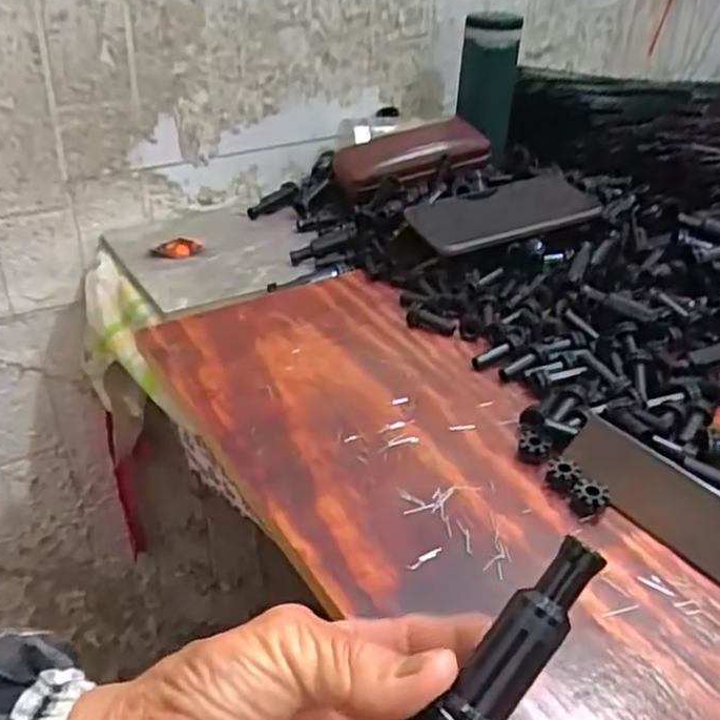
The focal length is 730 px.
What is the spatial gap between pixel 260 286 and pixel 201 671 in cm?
47.3

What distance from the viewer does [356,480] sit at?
0.432m

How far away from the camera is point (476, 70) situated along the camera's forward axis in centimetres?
81.7

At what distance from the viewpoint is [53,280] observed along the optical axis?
30.02 inches

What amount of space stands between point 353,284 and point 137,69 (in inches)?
12.36

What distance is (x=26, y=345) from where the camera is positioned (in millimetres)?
780

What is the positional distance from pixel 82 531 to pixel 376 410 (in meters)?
0.622

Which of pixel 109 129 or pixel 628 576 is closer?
pixel 628 576

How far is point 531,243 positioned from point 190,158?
1.241 ft

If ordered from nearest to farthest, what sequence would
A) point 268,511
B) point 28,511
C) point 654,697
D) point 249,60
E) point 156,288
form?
point 654,697 → point 268,511 → point 156,288 → point 249,60 → point 28,511

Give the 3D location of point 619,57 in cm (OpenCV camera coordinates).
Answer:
(37.3, -43.5, 108.5)

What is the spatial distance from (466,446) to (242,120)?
50.1 centimetres

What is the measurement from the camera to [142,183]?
77.5cm

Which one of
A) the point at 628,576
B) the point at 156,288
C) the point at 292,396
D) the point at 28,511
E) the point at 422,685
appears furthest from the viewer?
the point at 28,511

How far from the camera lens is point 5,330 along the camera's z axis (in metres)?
0.760

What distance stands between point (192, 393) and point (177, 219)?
0.352 m

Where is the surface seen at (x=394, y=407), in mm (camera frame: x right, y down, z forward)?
(23, 32, 497)

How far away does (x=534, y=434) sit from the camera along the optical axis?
458 mm

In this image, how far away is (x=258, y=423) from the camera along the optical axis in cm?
47.7

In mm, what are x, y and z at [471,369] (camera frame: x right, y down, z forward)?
(81, 7, 540)

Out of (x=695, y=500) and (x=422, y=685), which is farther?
(x=695, y=500)

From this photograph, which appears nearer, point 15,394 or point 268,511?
point 268,511

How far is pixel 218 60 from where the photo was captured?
0.755 m
